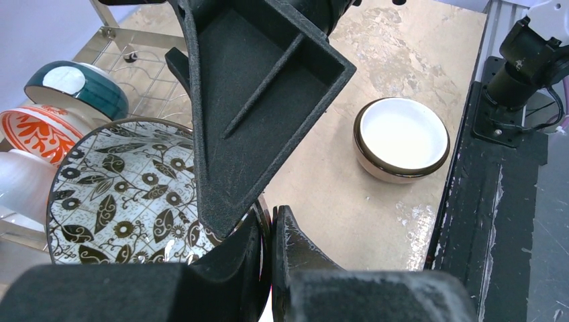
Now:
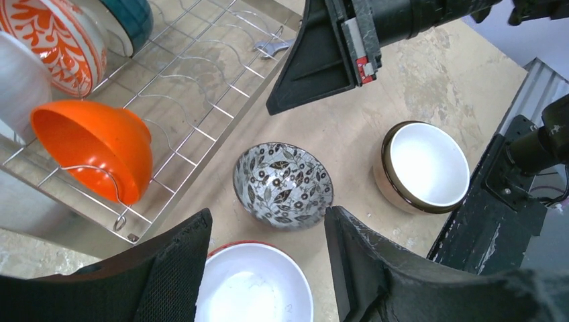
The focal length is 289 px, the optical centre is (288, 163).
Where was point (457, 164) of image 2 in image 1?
[432, 124]
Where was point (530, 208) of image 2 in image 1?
[529, 140]
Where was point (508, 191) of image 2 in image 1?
[499, 132]
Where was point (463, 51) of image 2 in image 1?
[415, 19]
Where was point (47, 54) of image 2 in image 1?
[54, 154]
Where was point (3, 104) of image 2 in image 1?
[25, 203]
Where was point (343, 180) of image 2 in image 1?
[333, 174]
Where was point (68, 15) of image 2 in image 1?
[56, 119]
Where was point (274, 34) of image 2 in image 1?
hidden
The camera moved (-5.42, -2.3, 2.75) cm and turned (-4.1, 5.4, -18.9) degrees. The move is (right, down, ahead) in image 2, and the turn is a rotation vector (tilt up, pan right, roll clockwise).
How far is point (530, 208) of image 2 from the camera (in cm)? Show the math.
In image 1: (529, 140)
Lens distortion: small
Without the rotation = (529, 140) rotated by (4.1, -5.4, 18.9) degrees = (484, 192)
Shift in x = 484 - 530 = -46 px
Pixels from centre = 484 - 288 = 196 px
Depth = (focal length * move right - pixels from centre * move ahead) / shift = (289 * (-5.42) - 196 * 2.75) / (-46) = (-1566.38 - 539) / (-46) = -2105.38 / (-46) = 45.8 cm
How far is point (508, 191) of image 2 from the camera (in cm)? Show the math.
In image 1: (499, 132)
Lens distortion: small
Without the rotation = (499, 132) rotated by (4.1, -5.4, 18.9) degrees = (463, 176)
Shift in x = 463 - 508 = -45 px
Pixels from centre = 463 - 288 = 175 px
Depth = (focal length * move right - pixels from centre * move ahead) / shift = (289 * (-5.42) - 175 * 2.75) / (-45) = (-1566.38 - 481.25) / (-45) = -2047.63 / (-45) = 45.5 cm
